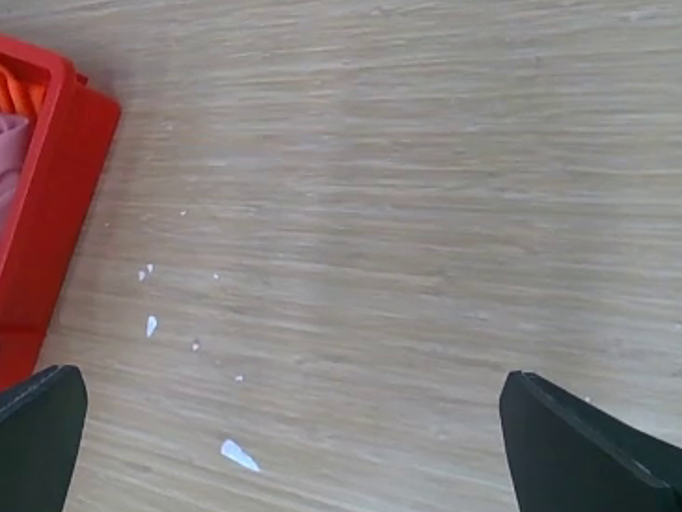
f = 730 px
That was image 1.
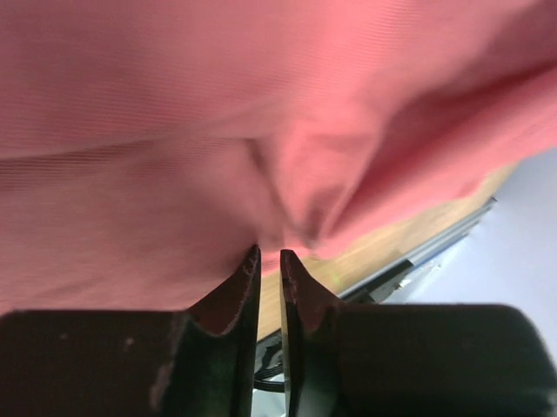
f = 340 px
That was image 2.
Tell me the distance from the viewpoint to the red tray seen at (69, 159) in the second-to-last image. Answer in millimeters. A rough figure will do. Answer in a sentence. It's roughly 560 millimetres from the lens.
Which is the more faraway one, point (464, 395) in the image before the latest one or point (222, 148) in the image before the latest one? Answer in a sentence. My answer is point (222, 148) in the image before the latest one.
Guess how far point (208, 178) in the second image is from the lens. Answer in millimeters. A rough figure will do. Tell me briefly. About 99 millimetres from the camera.
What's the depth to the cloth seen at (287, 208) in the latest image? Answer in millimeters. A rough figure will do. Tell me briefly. Estimated at 125 millimetres.
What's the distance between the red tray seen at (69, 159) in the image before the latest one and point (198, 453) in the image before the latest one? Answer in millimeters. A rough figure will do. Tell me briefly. Somewhere around 247 millimetres.
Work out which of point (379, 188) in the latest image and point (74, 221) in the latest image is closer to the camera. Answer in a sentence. Point (74, 221) in the latest image is the nearer one.
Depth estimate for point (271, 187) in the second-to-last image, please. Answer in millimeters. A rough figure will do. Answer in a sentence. Point (271, 187) in the second-to-last image sits about 516 millimetres away.
